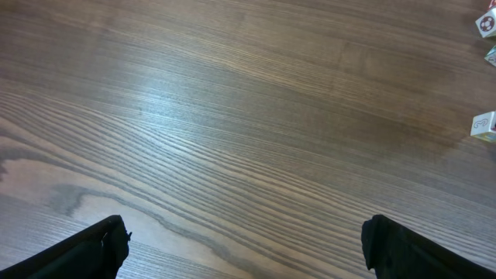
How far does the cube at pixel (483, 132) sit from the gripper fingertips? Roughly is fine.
It measures 41 centimeters.
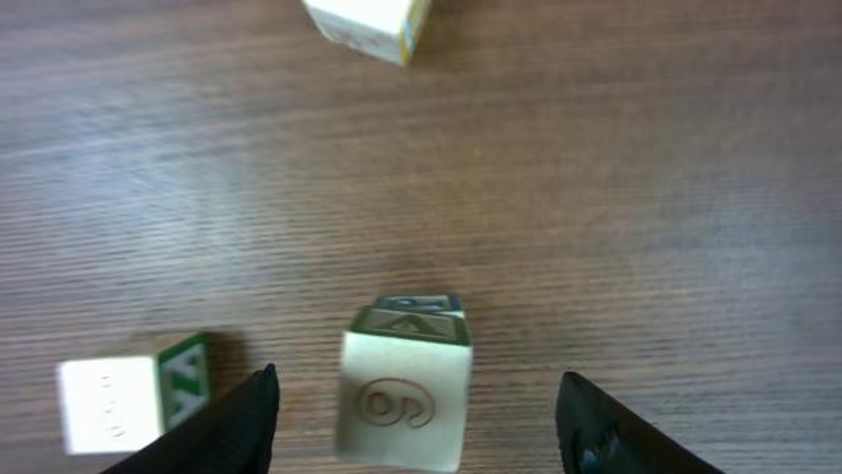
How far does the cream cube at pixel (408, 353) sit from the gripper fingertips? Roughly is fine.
It measures 1 centimeter.
